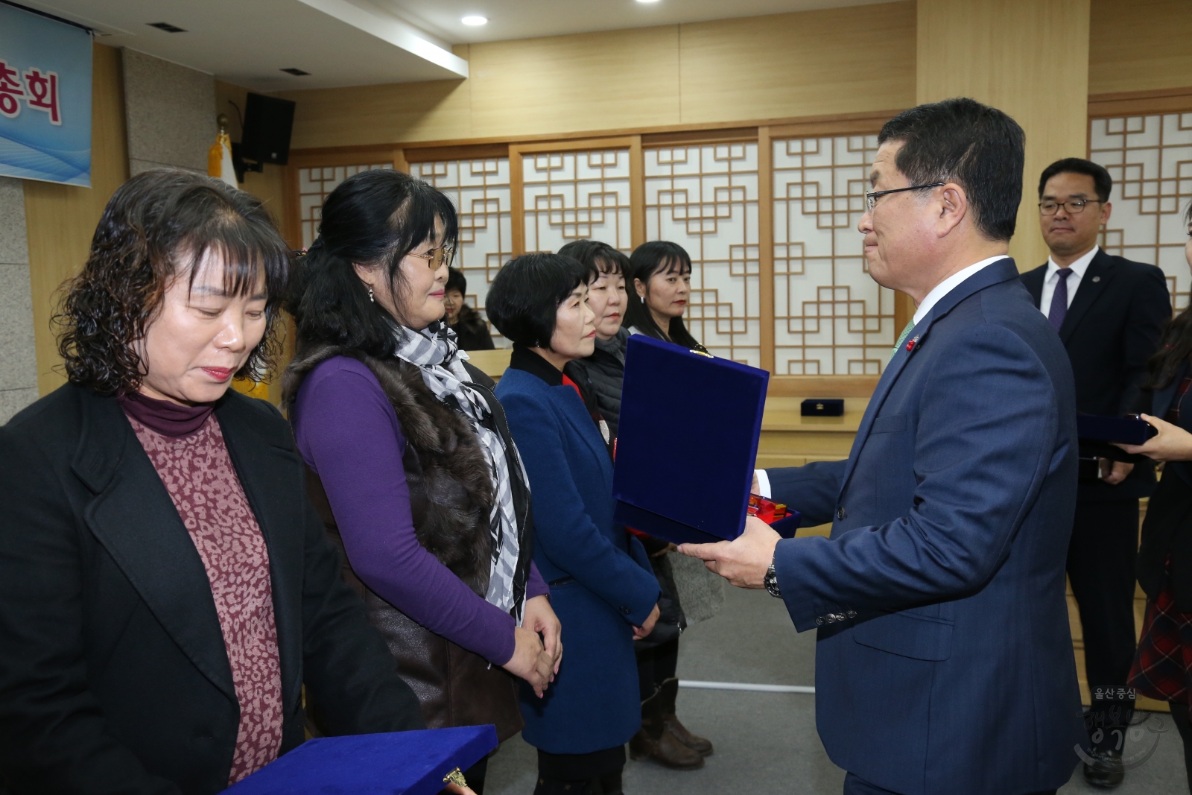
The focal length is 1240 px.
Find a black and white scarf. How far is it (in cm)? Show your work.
Location: (476, 409)
Edges: (430, 325), (521, 619)
Size in the image = √((521 - 430)² + (619 - 325)²) = 308 px
Physical size ≈ 48.7 cm
Depth = focal length · physical size / size in the image = 1240 · 48.7 / 308 = 196.1 cm
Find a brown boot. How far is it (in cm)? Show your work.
Location: (661, 740)
Edges: (641, 702), (685, 769)
Size in the image = √((685 - 641)² + (769 - 702)²) = 80 px
Physical size ≈ 18.8 cm
Depth = focal length · physical size / size in the image = 1240 · 18.8 / 80 = 291.4 cm
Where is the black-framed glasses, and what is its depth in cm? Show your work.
Location: (898, 190)
Edges: (866, 200), (945, 182)
Size in the image = √((945 - 866)² + (200 - 182)²) = 81 px
Physical size ≈ 12.0 cm
Depth = focal length · physical size / size in the image = 1240 · 12.0 / 81 = 183.7 cm
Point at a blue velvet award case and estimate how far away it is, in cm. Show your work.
Location: (687, 443)
Edges: (677, 346), (696, 542)
Size in the image = √((696 - 677)² + (542 - 346)²) = 197 px
Physical size ≈ 27.6 cm
Depth = focal length · physical size / size in the image = 1240 · 27.6 / 197 = 173.7 cm
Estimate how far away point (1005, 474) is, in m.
1.604
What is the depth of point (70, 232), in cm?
426.3
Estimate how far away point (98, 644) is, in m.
1.417
